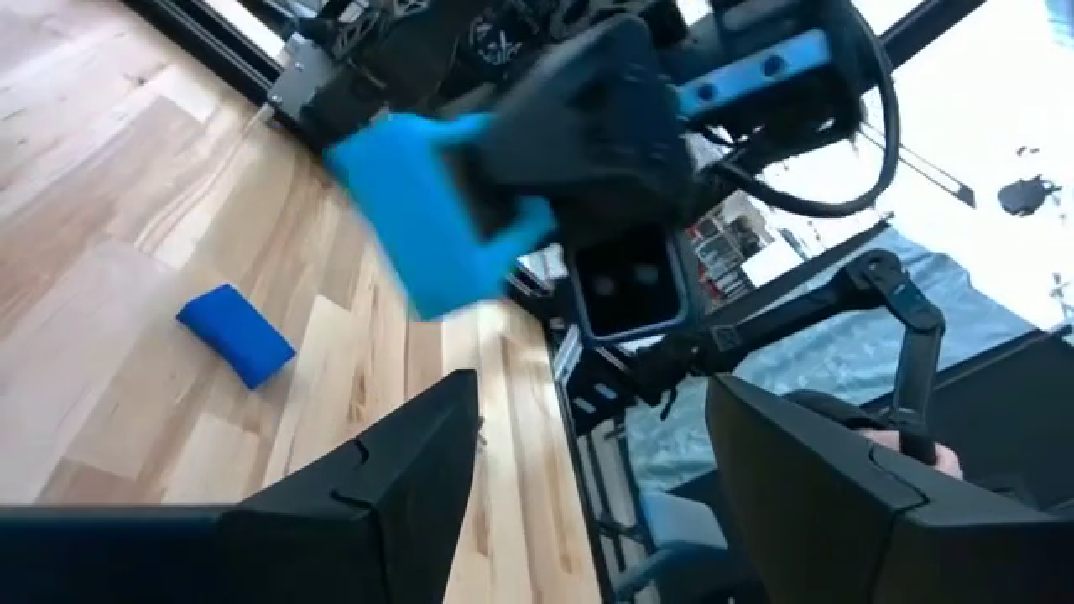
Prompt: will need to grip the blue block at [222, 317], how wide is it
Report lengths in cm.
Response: 3.2 centimeters

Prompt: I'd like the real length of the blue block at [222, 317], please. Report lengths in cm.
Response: 6.2 centimeters

